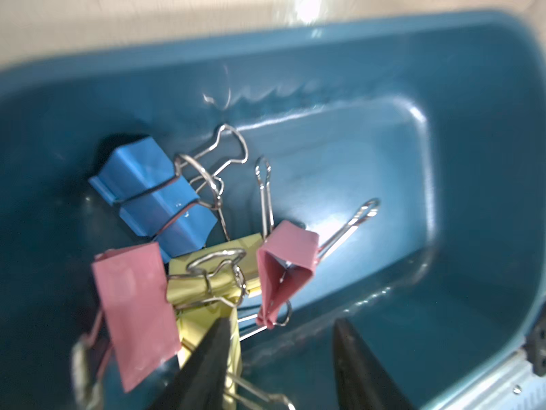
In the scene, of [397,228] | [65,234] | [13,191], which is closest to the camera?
[13,191]

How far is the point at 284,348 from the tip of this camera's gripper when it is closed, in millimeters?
68

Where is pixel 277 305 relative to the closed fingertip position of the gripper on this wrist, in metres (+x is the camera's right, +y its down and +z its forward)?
(-0.003, -0.004, 0.011)

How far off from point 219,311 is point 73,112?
0.093 metres

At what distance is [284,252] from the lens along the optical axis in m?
0.107

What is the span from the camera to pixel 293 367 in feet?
0.470

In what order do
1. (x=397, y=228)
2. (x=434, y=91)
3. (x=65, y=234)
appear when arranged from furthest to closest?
(x=397, y=228) > (x=434, y=91) > (x=65, y=234)

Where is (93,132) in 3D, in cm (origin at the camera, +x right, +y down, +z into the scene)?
(-6.3, -2.4, 8.3)

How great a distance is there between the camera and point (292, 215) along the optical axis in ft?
0.463

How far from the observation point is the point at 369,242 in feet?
0.528

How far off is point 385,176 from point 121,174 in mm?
152

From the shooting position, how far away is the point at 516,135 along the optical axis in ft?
0.381

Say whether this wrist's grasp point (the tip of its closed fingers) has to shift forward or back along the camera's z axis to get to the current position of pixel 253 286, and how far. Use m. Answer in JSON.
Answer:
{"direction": "forward", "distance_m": 0.020}

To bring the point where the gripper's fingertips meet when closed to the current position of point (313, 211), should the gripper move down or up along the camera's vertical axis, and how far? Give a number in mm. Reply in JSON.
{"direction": "up", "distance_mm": 44}

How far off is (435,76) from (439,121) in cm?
3.6

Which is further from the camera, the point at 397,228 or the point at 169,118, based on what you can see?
the point at 397,228

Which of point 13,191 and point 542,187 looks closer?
point 13,191

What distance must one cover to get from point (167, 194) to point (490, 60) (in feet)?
0.526

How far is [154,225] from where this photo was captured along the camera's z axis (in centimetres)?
10.6

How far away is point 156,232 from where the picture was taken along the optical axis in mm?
108

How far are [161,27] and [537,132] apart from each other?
19.3 cm

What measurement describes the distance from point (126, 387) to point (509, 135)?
21.5cm

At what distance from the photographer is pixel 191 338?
0.113 metres

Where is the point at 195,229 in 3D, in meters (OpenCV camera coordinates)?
(-0.036, 0.011, 0.109)

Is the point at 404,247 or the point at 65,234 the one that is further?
the point at 404,247

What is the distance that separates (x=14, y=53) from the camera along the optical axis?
0.098 metres

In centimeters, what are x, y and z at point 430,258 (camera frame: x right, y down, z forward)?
(12.5, 4.0, 17.7)
